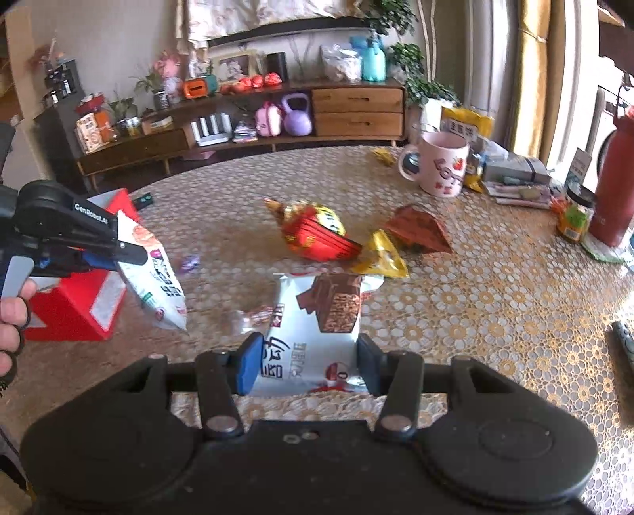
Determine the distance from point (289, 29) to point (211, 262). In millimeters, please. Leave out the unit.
1727
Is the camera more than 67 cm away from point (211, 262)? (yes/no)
No.
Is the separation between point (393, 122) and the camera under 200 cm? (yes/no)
Yes.
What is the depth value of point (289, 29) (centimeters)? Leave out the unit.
134.3
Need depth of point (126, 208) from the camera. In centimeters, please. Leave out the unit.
38.3
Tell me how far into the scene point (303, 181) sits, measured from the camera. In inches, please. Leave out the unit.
21.2
